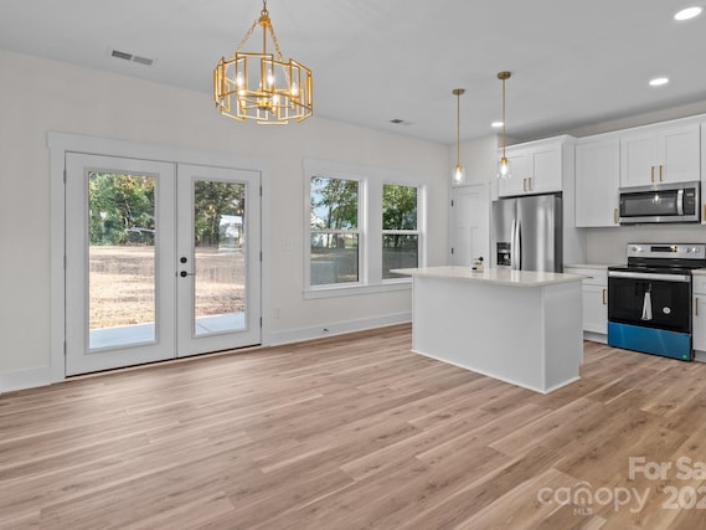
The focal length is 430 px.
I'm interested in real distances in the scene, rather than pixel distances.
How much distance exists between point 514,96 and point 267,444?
413 centimetres

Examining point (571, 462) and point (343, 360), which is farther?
point (343, 360)

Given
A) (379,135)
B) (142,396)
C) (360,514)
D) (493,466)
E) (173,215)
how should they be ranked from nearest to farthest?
(360,514) < (493,466) < (142,396) < (173,215) < (379,135)

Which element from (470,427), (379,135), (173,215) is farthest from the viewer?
(379,135)

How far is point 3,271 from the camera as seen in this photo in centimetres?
354

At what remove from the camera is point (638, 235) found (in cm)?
521

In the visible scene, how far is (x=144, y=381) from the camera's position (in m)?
3.80

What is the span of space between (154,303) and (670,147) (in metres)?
5.63

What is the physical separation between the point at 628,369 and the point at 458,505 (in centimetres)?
295

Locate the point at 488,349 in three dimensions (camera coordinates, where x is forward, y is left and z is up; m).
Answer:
(3.89, -1.22, -0.76)

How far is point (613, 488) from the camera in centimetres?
212

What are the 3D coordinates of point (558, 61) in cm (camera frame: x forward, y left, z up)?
(368, -177, 175)

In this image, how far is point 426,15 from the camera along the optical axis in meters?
2.96

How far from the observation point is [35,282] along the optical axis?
3688 millimetres

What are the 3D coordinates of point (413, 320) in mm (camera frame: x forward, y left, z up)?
(4736, -669, -611)

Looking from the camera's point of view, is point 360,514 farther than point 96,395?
No

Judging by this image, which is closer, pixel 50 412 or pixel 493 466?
pixel 493 466

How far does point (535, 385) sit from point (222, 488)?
2.51 metres

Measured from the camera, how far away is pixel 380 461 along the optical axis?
2416 millimetres

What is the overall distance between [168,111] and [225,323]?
225cm

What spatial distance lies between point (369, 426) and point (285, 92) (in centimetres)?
211

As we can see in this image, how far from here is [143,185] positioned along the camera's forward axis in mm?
4201

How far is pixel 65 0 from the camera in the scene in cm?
282
